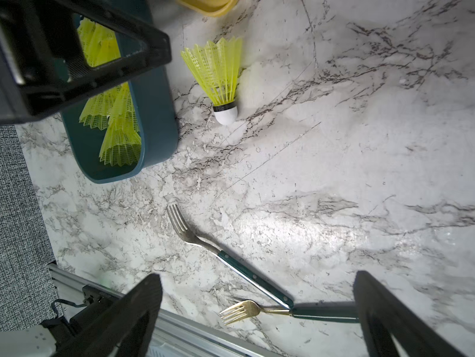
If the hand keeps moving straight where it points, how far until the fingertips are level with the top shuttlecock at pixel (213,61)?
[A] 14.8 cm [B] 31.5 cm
[A]
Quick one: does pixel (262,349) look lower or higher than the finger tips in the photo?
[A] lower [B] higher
[A]
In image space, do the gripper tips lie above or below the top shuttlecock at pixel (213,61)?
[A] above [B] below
[B]
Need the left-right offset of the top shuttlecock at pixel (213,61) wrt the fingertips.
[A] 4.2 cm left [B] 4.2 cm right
[A]
